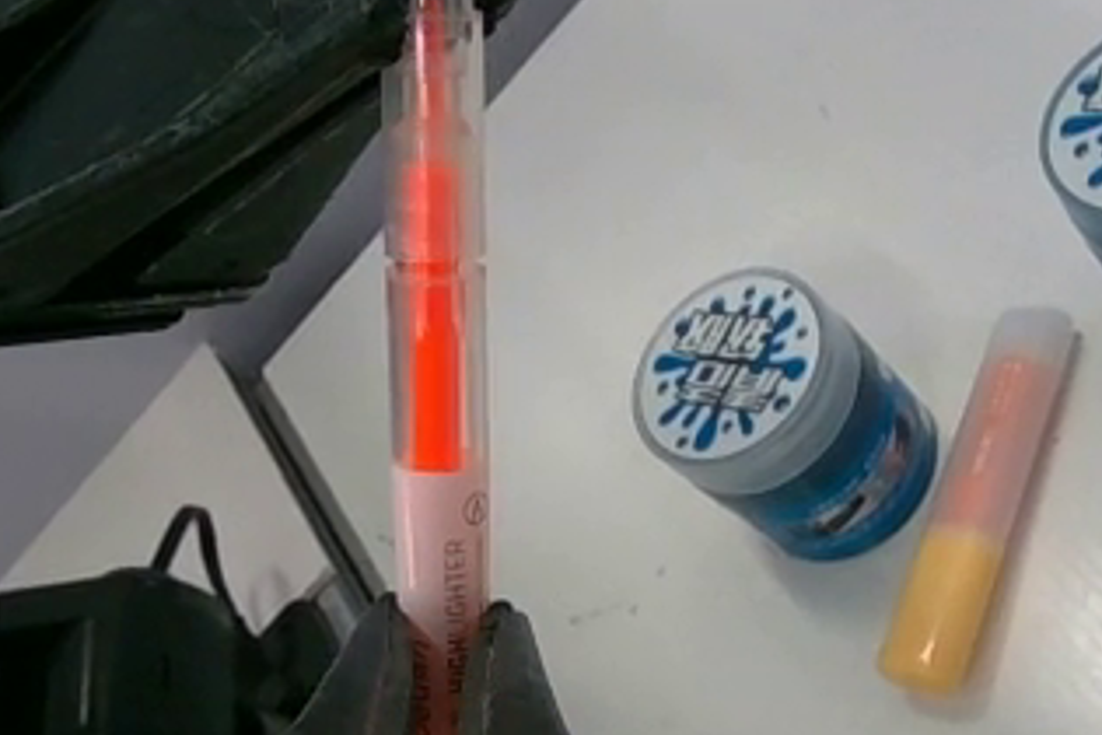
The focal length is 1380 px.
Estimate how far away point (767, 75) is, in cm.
53.0
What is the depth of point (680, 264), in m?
0.515
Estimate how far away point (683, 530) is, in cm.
45.9
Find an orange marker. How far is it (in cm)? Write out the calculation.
Pixel: (942, 607)
Edges: (915, 691), (1042, 309)
Span in the image = sqrt((1042 - 915)**2 + (691 - 309)**2) = 403 px
True span ~ 11.7 cm
Distance = focal length * true span / span in the image = 1380 * 11.7 / 403 = 40.1 cm
